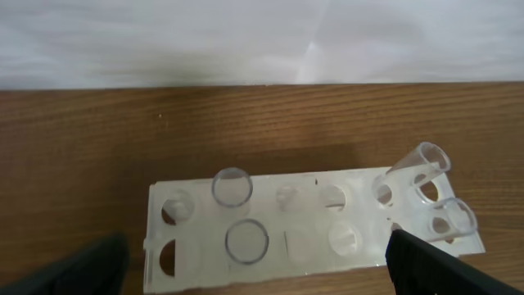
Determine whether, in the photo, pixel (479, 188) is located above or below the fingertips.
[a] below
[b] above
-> [b]
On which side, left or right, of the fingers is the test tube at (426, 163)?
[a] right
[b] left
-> [a]
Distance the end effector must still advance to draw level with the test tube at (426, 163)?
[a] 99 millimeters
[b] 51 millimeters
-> [b]
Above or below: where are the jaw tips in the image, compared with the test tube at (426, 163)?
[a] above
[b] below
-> [b]
